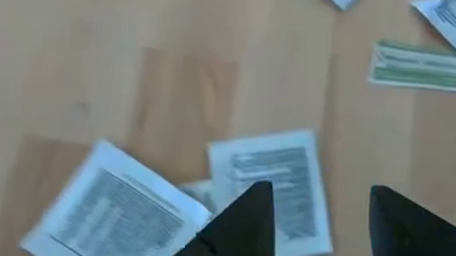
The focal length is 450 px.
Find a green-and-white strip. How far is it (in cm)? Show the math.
Position in the image: (410, 66)
Opposite edges: (423, 87), (427, 48)
Apparent size = √((427 - 423)² + (87 - 48)²) = 39 px
True size ≈ 2.1 cm
Depth = focal length · true size / apparent size = 450 · 2.1 / 39 = 24.2 cm
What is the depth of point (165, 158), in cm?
19.5
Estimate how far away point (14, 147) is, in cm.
18.4
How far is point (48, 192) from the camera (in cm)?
18.4
